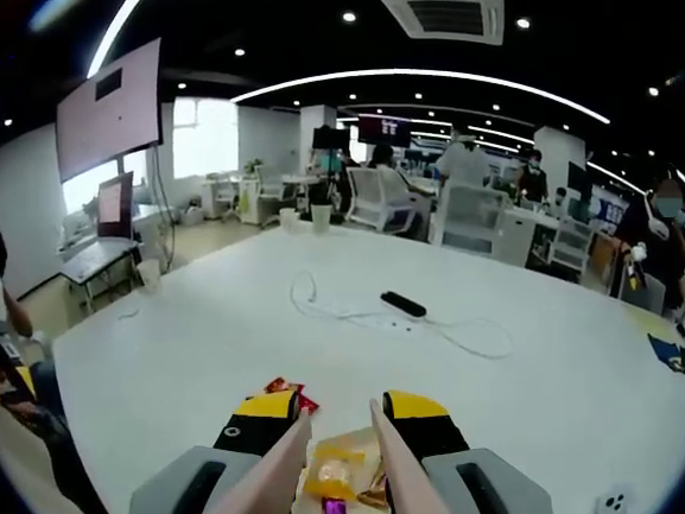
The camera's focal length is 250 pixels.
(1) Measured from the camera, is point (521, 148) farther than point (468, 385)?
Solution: yes
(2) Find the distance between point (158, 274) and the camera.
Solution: About 563 mm from the camera.
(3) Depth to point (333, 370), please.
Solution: Depth: 375 mm.
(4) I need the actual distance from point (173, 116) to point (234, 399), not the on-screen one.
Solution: Just about 5283 mm.
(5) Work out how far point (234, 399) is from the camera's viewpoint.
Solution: Around 302 mm.
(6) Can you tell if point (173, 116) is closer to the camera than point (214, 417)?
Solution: no
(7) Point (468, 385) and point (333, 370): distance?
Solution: 228 mm
